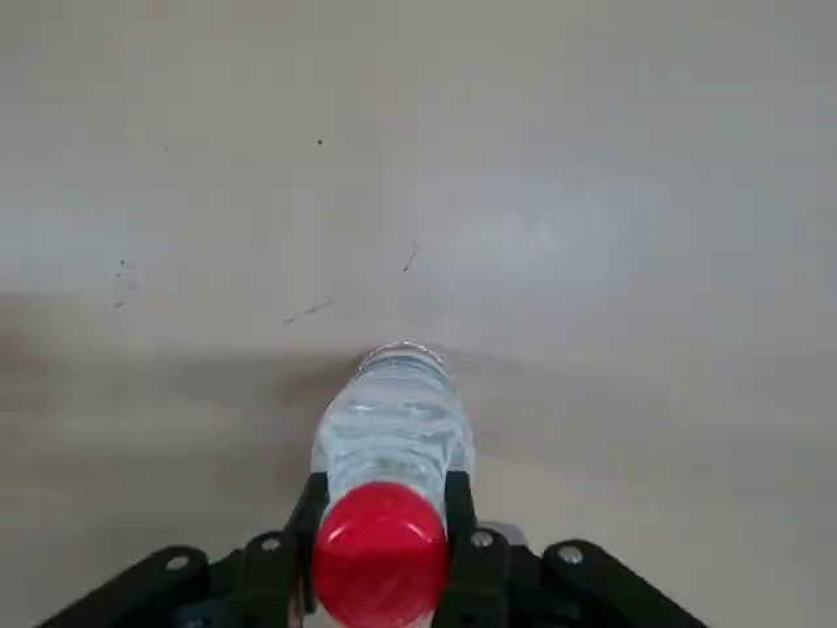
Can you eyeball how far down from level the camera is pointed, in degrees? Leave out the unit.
88
